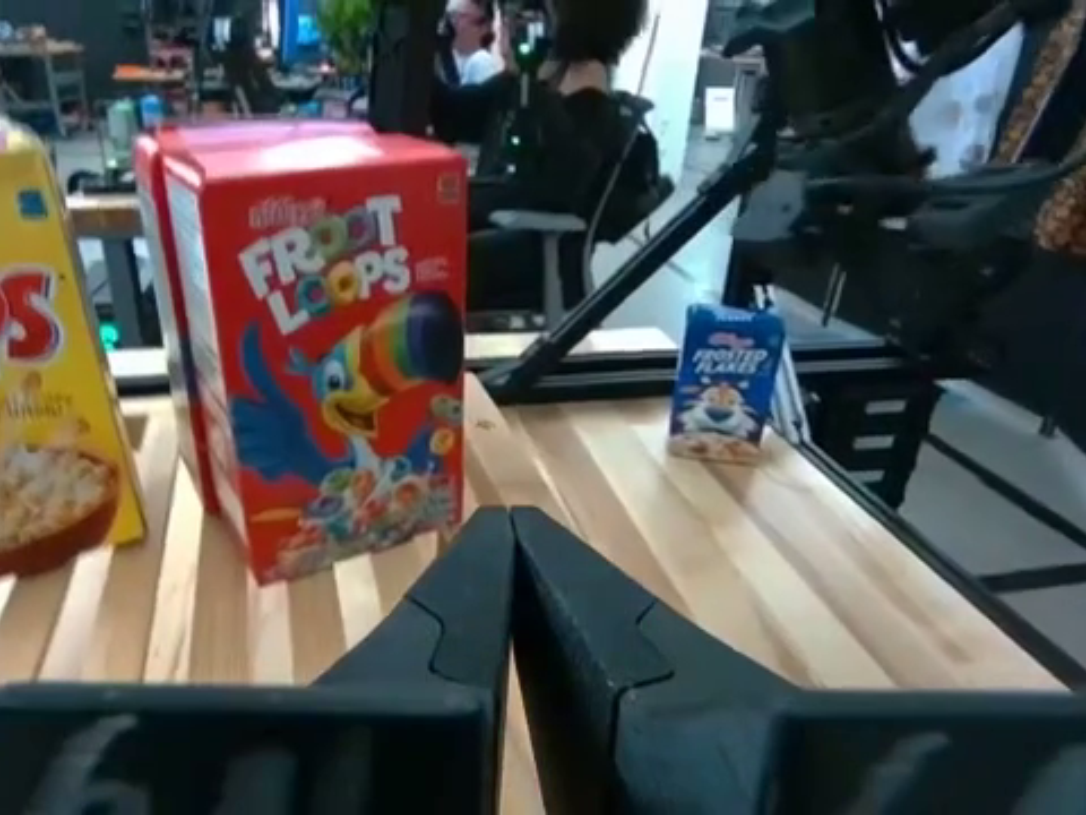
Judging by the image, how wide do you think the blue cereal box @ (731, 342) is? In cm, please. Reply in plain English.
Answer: The width across the blue cereal box @ (731, 342) works out to 8 centimeters.
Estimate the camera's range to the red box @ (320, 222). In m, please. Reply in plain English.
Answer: The estimated depth of the red box @ (320, 222) from the camera is 0.18 meters.
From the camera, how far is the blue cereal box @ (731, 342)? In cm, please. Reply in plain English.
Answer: From where the picture was taken, the blue cereal box @ (731, 342) is about 57 centimeters away.
